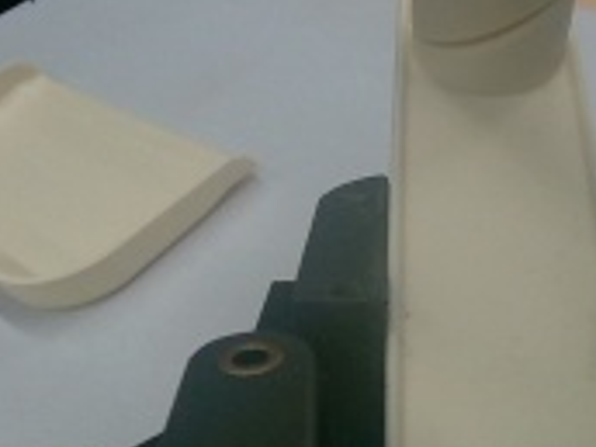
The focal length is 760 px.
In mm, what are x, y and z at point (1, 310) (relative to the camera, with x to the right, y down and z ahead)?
(-110, 33, 308)

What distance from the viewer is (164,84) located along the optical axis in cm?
40.5

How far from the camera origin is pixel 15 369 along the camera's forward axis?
282mm

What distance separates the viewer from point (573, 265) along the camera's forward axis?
0.081m

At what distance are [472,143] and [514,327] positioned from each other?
28mm

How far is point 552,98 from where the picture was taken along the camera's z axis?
9.9 cm

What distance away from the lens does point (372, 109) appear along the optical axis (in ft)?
1.131

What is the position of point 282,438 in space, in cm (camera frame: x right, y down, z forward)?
(-0.1, 1.8, 6.4)

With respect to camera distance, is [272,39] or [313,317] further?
[272,39]

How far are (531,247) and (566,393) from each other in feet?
0.061

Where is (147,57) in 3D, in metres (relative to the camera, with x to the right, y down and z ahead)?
(-0.079, -0.090, 0.431)

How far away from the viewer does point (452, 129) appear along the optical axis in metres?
0.096

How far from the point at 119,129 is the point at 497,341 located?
32.4 centimetres

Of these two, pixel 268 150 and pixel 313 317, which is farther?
pixel 268 150

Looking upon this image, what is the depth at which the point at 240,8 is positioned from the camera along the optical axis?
1.478 ft

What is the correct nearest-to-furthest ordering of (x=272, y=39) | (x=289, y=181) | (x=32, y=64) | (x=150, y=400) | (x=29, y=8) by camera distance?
(x=150, y=400) → (x=289, y=181) → (x=272, y=39) → (x=32, y=64) → (x=29, y=8)

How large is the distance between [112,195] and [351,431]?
0.275 meters

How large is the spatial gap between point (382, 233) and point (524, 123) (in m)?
0.024

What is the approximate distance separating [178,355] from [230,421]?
8.06 inches

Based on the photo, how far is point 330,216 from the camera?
0.326 feet

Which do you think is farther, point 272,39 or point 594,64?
point 272,39

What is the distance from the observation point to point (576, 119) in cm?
9.5

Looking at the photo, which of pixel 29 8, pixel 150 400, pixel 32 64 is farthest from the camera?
pixel 29 8
